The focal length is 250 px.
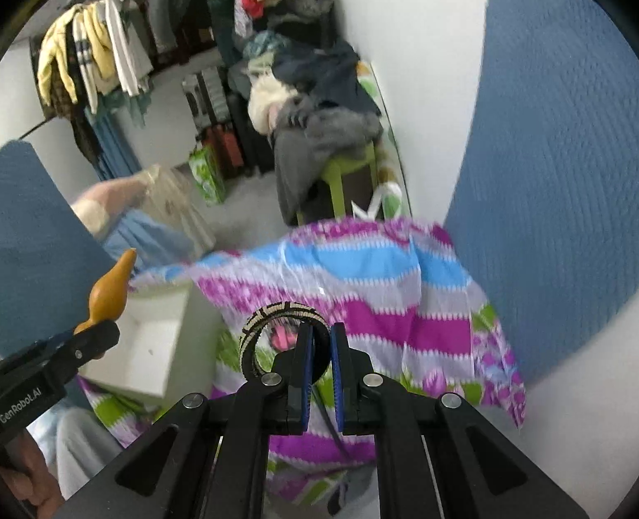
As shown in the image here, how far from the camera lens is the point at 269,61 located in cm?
105.5

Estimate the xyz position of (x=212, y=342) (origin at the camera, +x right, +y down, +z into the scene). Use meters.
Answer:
(-0.167, 0.128, 0.355)

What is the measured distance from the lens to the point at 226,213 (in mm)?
1412

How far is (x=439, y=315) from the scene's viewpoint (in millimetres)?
350

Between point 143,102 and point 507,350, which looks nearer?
point 507,350

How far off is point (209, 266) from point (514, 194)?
22.20 inches

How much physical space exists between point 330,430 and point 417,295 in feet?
0.727

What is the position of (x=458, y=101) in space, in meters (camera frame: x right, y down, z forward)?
(0.273, -0.313, 0.372)

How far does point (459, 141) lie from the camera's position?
0.427m

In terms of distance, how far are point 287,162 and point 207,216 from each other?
0.859 m

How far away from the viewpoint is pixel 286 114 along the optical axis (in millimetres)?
733

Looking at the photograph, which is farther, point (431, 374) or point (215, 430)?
point (431, 374)

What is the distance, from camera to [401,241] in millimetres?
437

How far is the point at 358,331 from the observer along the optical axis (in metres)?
0.355

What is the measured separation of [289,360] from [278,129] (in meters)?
0.933

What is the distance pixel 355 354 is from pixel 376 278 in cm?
33.9

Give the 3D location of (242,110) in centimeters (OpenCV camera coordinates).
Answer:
(-46.0, -89.5, 128.6)

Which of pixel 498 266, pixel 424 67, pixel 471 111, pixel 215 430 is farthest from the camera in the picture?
pixel 424 67

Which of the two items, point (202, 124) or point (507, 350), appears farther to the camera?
point (202, 124)

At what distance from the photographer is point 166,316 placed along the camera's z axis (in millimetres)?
411

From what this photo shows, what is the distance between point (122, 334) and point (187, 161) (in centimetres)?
217.5

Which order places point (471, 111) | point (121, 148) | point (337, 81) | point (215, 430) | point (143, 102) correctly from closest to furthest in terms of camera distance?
point (215, 430) < point (471, 111) < point (337, 81) < point (143, 102) < point (121, 148)

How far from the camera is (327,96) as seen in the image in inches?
29.00
